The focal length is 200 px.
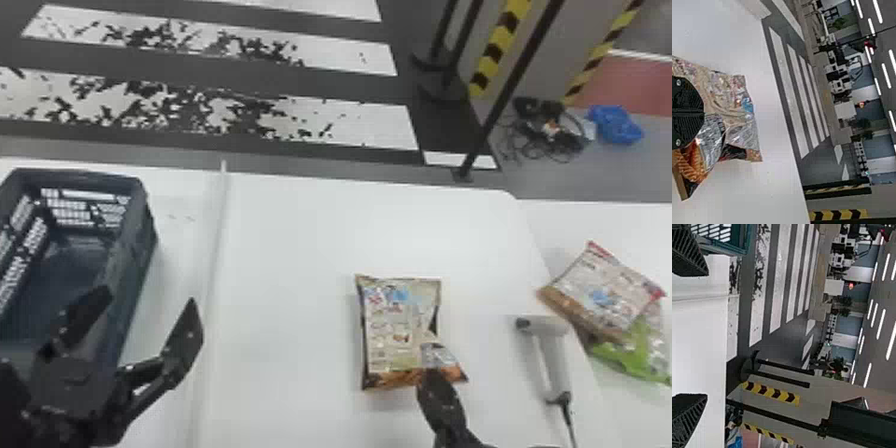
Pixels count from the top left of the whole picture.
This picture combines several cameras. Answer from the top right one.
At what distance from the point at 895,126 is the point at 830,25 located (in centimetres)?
812.6

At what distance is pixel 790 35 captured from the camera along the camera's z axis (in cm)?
480.2

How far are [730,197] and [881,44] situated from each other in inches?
411.52

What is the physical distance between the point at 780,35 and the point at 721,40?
3.815 m

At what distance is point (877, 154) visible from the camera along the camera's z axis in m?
14.747

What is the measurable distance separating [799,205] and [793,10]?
6.655 metres

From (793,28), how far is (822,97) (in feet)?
8.314

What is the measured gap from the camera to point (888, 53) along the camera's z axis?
8.629 metres

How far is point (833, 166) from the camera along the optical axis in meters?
5.719

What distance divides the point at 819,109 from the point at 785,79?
2610mm

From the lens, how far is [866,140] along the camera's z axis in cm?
1508.3

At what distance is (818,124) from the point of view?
518.1cm

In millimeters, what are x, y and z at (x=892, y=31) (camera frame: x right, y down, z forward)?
(3593, -2692, 7015)

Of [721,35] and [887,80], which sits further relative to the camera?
[887,80]

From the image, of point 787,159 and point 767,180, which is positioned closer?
point 767,180

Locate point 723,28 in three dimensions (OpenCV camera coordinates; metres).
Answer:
(-0.137, -0.189, 0.447)

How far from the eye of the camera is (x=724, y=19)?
0.461m

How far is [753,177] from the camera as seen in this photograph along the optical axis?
0.402 metres

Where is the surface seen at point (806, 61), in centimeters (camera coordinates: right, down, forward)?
(65.7, -150.3, 605.0)

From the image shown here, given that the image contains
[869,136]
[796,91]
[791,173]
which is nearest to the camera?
[791,173]

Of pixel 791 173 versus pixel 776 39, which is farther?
pixel 776 39

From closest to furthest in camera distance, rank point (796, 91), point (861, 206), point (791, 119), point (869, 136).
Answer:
point (861, 206)
point (791, 119)
point (796, 91)
point (869, 136)

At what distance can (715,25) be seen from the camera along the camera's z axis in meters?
0.416
